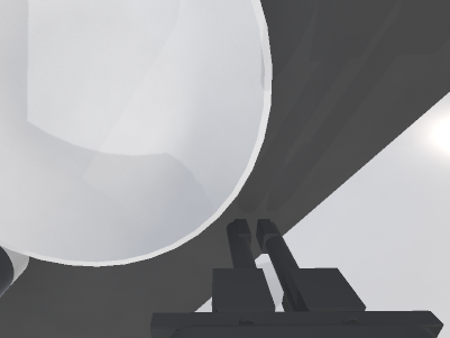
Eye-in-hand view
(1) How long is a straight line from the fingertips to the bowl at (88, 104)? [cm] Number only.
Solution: 11.4
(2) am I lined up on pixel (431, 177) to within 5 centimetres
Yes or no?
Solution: no
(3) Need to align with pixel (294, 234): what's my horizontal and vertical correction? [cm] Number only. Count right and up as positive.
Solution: 3.2, -1.2
